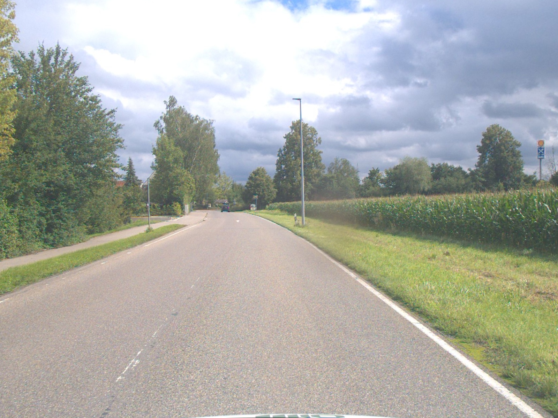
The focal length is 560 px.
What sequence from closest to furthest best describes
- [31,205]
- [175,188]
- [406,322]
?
[406,322] → [31,205] → [175,188]

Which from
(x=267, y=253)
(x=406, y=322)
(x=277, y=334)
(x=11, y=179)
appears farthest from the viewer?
(x=11, y=179)

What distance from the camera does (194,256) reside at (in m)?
16.8

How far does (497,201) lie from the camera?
2039 cm

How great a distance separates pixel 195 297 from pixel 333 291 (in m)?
2.39

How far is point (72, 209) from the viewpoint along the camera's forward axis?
28757mm

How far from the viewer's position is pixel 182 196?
223 feet

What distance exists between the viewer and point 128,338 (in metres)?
6.42

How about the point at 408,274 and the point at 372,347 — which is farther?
the point at 408,274

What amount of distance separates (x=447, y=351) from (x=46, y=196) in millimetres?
25009

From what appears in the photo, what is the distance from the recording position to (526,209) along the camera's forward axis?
18.5m

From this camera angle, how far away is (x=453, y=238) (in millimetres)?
23111

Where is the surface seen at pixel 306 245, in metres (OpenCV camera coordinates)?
(1.02, 1.30, 21.08)

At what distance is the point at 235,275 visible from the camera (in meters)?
12.0

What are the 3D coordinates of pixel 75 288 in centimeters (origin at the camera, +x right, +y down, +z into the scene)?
(-376, 141, 1036)

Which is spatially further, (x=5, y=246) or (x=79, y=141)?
(x=79, y=141)

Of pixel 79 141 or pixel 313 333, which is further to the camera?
pixel 79 141

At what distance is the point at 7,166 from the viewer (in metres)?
21.4

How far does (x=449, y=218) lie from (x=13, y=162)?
18765 mm

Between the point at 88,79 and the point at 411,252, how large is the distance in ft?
66.1

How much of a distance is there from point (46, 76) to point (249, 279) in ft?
67.5

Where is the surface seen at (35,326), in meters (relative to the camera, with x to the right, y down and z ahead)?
(-3.08, 1.42, 7.08)

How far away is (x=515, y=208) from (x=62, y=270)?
1482 cm
